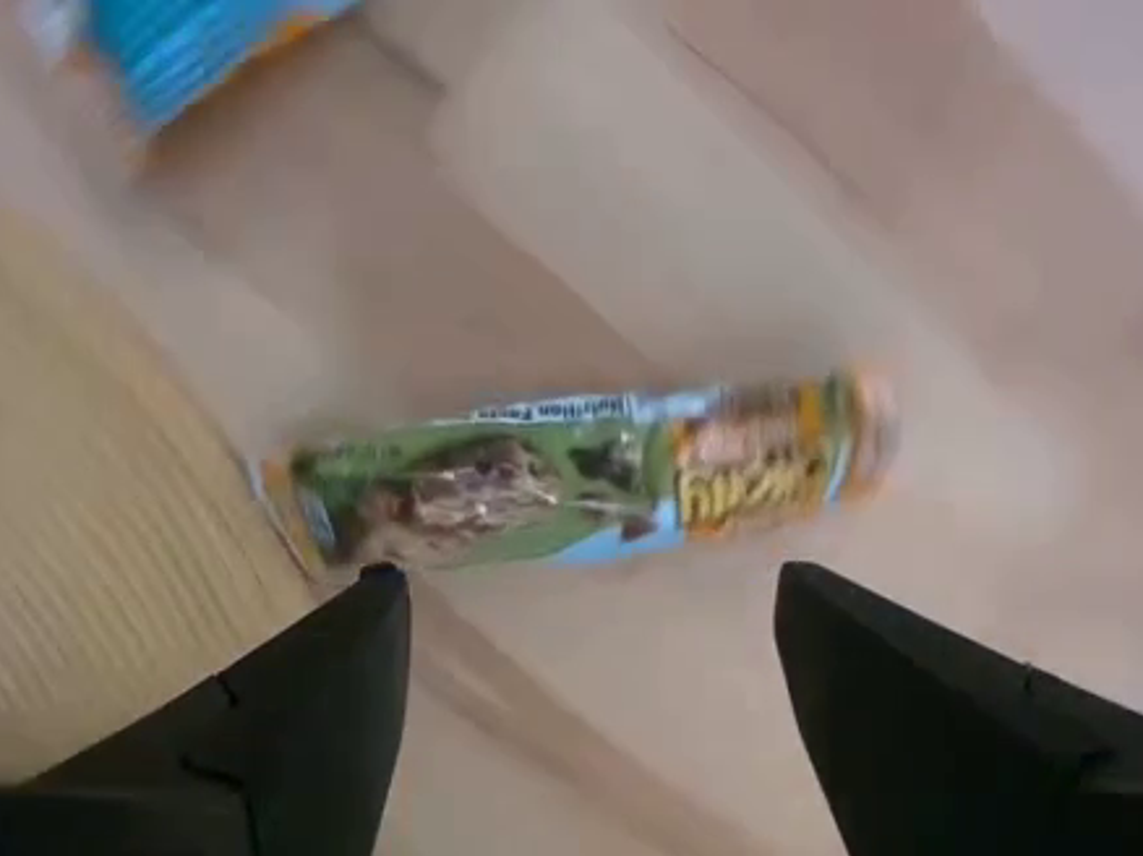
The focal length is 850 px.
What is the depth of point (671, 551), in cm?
19.3
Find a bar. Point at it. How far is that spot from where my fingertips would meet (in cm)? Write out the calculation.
Where the fingertips would meet: pixel (613, 608), depth ≈ 10.9 cm
Bar: pixel (591, 484), depth ≈ 16.5 cm
Forward = object depth − fingertip depth = 16.5 − 10.9 = 5.6 cm
Right of the fingertips ≈ 0.1 cm
Down from the fingertips ≈ -1.4 cm
Distance = √(forward² + right² + down²) = √(5.6² + 0.1² + (-1.4)²) = 5.8 cm
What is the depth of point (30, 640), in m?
0.209
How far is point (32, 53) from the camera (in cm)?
16.6
